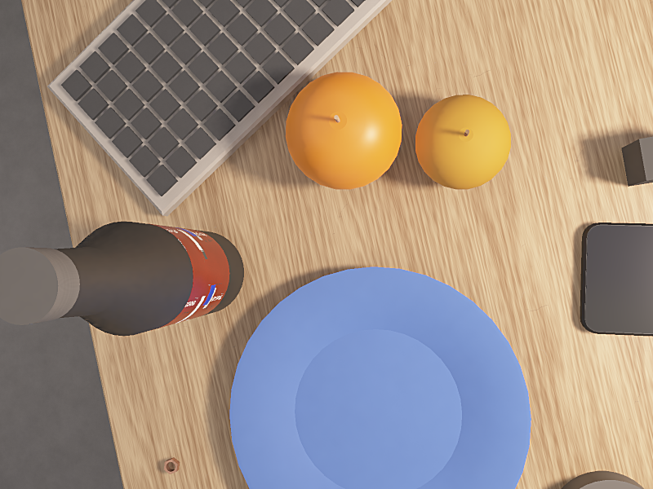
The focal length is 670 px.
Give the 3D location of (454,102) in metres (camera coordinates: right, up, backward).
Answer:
(0.080, 0.089, -0.421)

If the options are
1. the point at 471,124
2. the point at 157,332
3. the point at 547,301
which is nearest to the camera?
the point at 471,124

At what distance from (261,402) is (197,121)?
7.97 inches

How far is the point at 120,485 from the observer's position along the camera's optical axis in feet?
4.779

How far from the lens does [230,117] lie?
1.553 ft

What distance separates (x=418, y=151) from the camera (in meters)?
0.435

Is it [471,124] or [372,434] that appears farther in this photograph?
[372,434]

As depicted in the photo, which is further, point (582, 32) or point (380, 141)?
point (582, 32)

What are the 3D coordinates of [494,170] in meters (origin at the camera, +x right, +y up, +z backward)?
(0.106, 0.047, -0.424)

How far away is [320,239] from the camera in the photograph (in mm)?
478

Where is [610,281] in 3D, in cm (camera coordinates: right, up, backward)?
(18.8, -2.5, -44.5)

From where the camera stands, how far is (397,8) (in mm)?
474

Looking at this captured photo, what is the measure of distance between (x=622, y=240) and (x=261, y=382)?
26.2 cm

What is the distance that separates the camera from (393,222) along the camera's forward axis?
0.472 m

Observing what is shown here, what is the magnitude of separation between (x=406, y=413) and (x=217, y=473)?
0.144m

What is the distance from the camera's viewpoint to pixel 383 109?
414 millimetres

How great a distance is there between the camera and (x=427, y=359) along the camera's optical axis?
46.3 cm

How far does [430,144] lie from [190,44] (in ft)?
0.614

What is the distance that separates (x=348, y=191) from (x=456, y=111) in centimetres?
9.9

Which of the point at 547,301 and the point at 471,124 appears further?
the point at 547,301

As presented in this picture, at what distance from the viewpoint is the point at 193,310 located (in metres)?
0.395

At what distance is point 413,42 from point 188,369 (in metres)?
0.283

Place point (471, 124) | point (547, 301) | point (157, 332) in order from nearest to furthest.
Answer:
point (471, 124)
point (547, 301)
point (157, 332)
